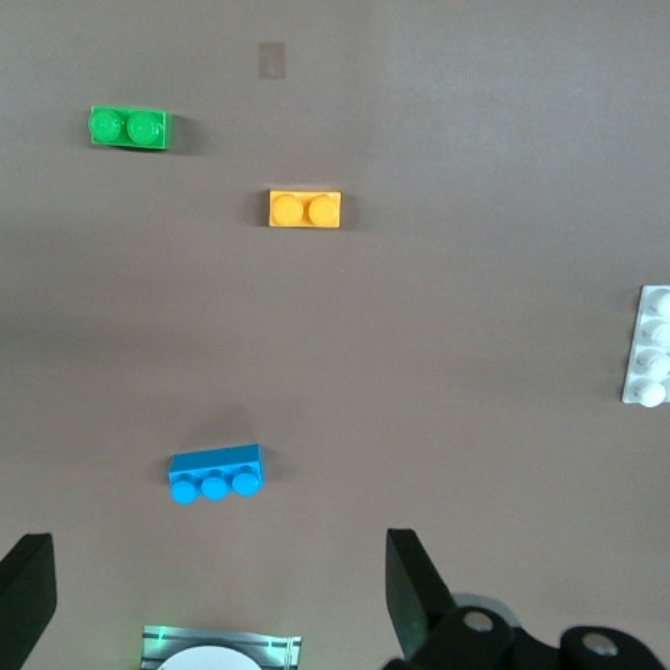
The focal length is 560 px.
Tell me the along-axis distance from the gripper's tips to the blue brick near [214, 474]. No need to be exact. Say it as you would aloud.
Four hundred two millimetres.

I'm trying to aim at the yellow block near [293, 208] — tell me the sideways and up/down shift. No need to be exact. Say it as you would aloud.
Right: forty millimetres, up: one hundred thirty-eight millimetres.

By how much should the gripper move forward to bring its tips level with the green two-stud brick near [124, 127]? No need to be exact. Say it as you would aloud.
Three hundred twenty-three millimetres.

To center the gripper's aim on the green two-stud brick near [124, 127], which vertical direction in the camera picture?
Up.

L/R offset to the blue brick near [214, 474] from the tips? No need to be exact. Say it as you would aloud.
Left: thirty-six millimetres.

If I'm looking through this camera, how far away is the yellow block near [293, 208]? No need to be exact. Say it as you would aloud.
Four hundred eighty-six millimetres.

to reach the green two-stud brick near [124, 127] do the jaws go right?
No.

